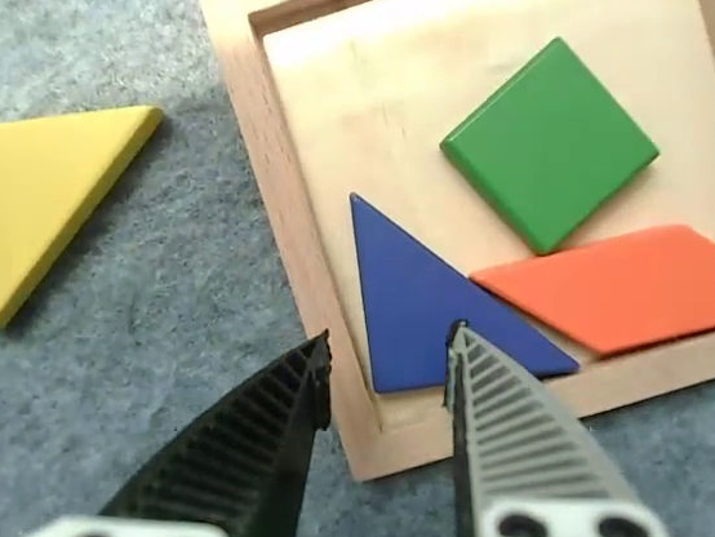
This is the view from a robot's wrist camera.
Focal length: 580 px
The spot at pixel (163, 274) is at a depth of 15 cm.
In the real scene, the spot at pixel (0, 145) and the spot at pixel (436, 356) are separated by 11 cm, point to point.
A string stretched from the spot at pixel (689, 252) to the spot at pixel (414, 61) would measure 8 cm.
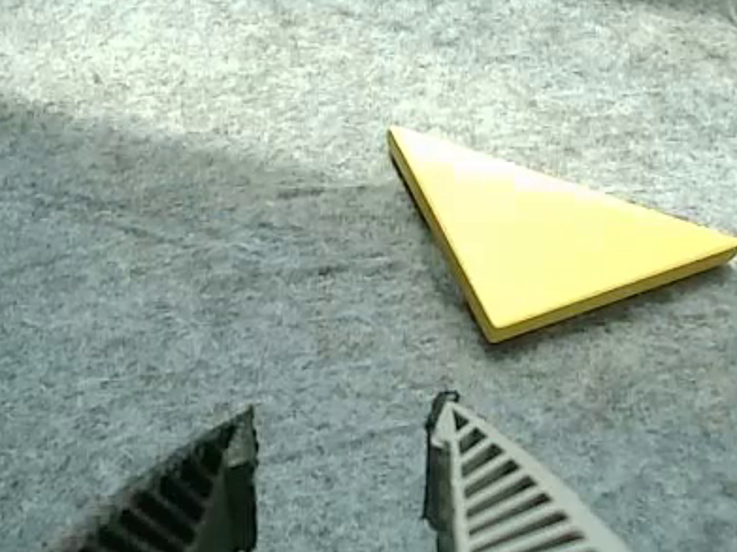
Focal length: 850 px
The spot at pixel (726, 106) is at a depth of 25 cm.
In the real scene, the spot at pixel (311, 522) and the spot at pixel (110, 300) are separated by 8 cm, point to point.
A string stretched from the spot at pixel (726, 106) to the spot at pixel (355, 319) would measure 13 cm.
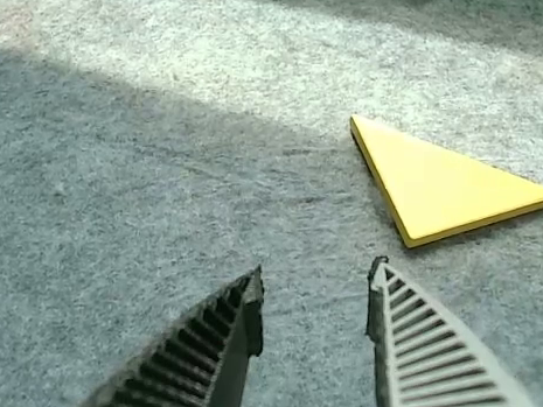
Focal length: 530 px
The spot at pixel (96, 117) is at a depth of 26 cm.
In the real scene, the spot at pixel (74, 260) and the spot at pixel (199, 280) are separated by 5 cm, point to point.
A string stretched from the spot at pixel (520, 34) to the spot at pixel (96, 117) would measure 22 cm.
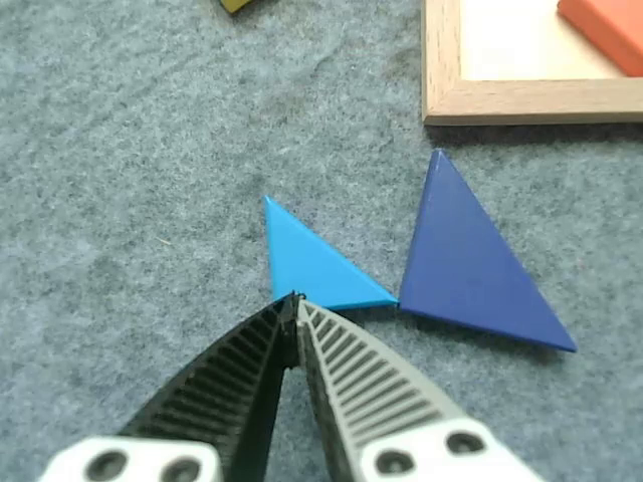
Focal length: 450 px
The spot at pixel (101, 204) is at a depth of 14 cm.
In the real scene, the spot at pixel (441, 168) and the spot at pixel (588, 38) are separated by 6 cm, point to point.
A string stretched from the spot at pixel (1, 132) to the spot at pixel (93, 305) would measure 6 cm.
